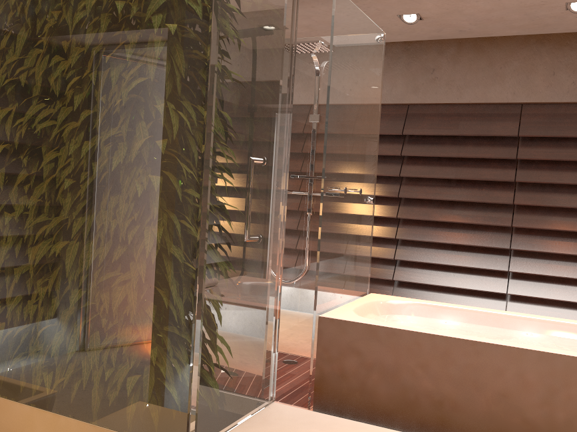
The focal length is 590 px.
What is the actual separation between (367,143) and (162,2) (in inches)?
100

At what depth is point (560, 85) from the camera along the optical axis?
15.8ft

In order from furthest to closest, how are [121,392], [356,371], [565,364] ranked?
[356,371] → [565,364] → [121,392]

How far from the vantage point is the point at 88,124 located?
129 cm

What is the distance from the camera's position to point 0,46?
1.40m

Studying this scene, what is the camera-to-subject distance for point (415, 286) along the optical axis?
5.36 meters

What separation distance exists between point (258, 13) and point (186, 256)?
1.79 feet

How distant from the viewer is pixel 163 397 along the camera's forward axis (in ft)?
3.96

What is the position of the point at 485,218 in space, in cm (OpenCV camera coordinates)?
(168, 3, 503)

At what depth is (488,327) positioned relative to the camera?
344 centimetres

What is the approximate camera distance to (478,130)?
16.5 ft

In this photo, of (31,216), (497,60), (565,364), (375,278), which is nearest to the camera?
(31,216)

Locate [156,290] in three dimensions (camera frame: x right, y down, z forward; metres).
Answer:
(-0.27, 0.15, 1.21)

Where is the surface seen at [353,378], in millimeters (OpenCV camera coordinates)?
(327, 824, 2999)

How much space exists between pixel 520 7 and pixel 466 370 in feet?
8.63

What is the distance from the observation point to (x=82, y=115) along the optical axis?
51.0 inches

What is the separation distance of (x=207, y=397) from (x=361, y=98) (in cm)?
257

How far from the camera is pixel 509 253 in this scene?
5.00 m

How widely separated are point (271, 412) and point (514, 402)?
1672 millimetres

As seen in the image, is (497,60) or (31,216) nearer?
(31,216)

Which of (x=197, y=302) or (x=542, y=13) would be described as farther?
(x=542, y=13)

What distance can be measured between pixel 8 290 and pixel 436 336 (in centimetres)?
200

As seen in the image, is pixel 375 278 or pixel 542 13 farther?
pixel 375 278
